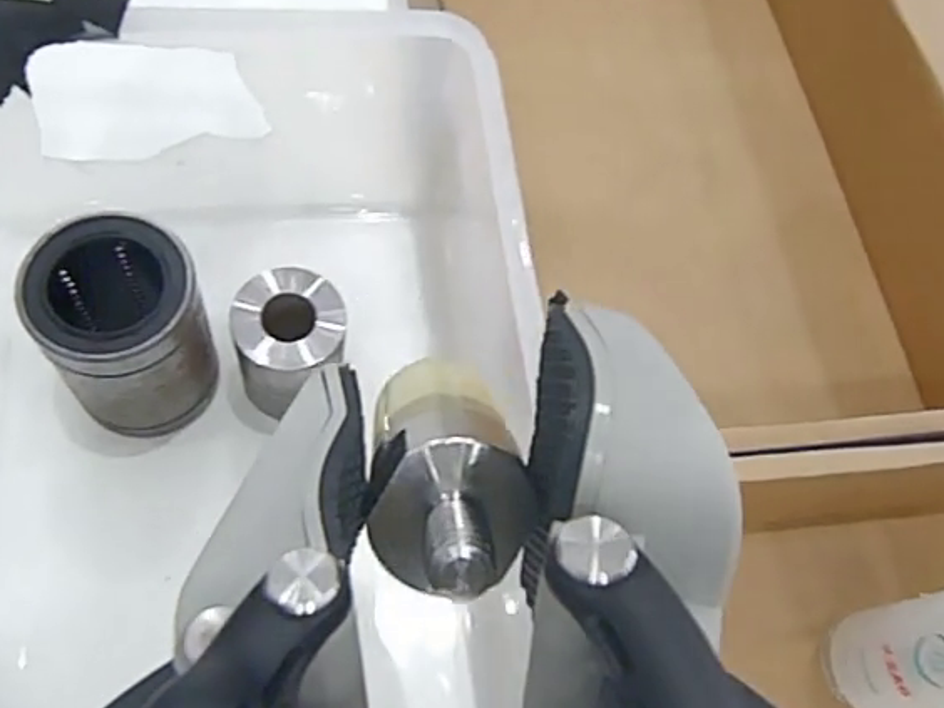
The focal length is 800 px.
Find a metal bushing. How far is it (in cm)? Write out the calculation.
Pixel: (107, 295)
Edge pixels: (59, 227), (197, 413)
Size in pixels = √((197 − 59)² + (413 − 227)²) = 232 px
Real size ≈ 7.7 cm
Distance from the camera = focal length × real size / size in pixels = 800 × 7.7 / 232 = 26.6 cm
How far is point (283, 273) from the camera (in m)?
0.27
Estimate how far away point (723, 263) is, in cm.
36.3
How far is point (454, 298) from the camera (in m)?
0.31
